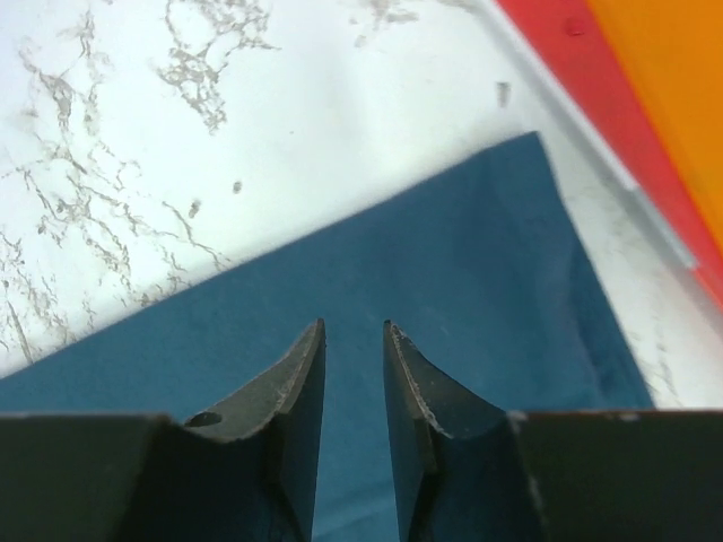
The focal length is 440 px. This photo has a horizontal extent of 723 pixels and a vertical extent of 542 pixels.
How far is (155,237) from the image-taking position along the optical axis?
239 mm

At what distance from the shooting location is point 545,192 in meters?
0.201

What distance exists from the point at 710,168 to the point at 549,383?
4.56 inches

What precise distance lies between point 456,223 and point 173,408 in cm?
17.7

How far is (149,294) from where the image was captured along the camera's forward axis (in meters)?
0.240

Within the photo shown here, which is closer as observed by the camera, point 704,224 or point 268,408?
point 268,408

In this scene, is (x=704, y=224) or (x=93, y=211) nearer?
(x=704, y=224)

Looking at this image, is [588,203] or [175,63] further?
[175,63]

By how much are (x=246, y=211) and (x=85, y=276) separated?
10.1 cm

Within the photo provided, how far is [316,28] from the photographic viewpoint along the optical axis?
227mm

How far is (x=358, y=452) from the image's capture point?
0.223m

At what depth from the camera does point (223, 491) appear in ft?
0.162

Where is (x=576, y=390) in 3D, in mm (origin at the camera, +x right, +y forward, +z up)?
(103, 209, -56)

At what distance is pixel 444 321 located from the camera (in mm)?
215

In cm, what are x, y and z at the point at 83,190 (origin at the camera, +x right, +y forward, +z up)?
(-15.5, 24.5, 4.6)

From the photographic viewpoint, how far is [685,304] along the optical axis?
20.5cm

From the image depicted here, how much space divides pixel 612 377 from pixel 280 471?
194 millimetres
